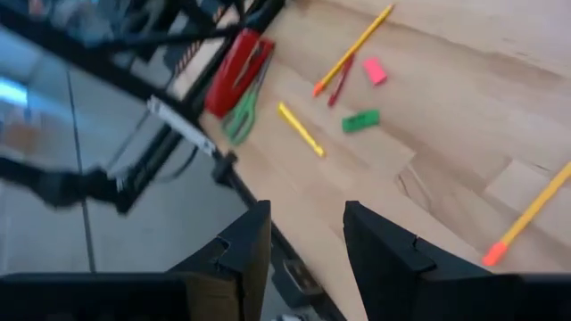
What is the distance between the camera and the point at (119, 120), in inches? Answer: About 120.2in.
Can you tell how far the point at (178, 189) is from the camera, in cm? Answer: About 199.9cm.
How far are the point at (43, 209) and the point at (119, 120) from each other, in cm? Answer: About 156.1cm.
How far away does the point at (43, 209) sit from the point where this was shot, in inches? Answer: About 134.7in.
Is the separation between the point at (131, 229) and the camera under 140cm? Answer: No.
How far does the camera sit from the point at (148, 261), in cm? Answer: About 193.0cm.
